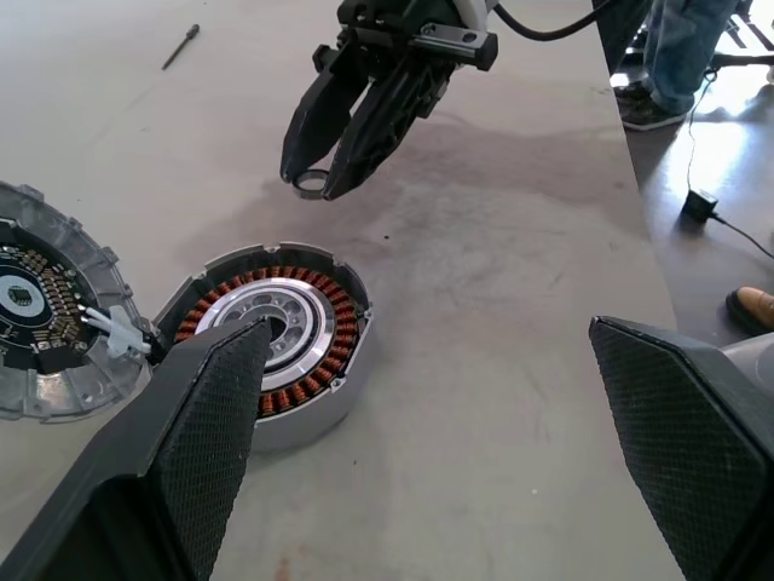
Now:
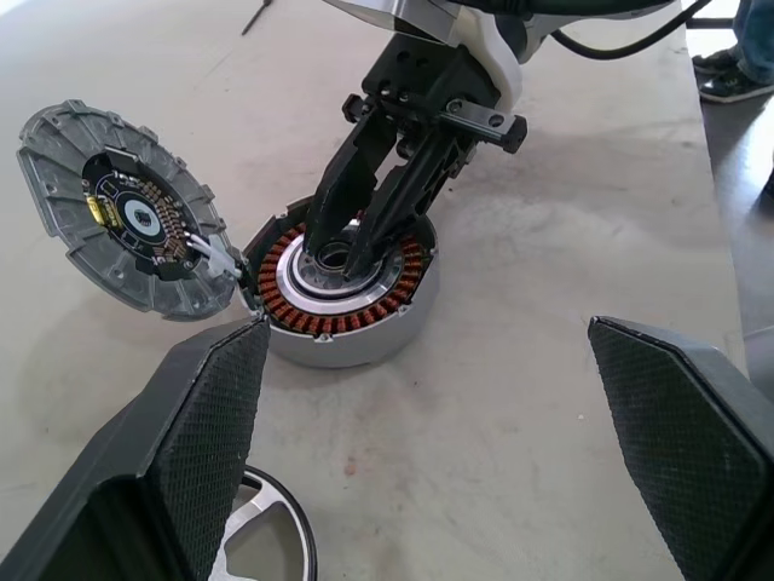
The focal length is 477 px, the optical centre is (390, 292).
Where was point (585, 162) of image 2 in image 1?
[523, 204]
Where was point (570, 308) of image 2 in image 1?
[516, 365]
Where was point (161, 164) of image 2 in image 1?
[48, 227]
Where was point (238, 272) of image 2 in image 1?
[147, 347]
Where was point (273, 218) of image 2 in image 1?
[190, 279]
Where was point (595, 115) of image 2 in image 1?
[529, 155]
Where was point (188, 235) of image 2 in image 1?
[82, 309]
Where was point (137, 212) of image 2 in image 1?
[12, 290]
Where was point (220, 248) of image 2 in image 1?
[124, 321]
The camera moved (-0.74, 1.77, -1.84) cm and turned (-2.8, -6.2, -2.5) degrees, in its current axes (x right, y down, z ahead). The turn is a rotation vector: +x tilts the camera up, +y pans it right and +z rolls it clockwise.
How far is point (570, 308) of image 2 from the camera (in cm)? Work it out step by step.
Match in image 1: (516, 365)
Lens distortion: small
Corrected for the turn = (516, 365) rotated by (2.8, 6.2, 2.5) degrees = (569, 350)
Disparity in y = 350 - 308 = 42 px
Pixels from centre = 350 - 292 = 58 px
Depth = (focal length * move down - pixels from centre * move ahead) / disparity = (477 * 1.77 - 58 * (-1.84)) / 42 = (844.29 - (-106.72)) / 42 = 951.01 / 42 = 22.6 cm
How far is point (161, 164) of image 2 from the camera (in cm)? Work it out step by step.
Match in image 1: (48, 227)
Lens distortion: too large to triangulate
Estimated depth ≈ 20.7 cm
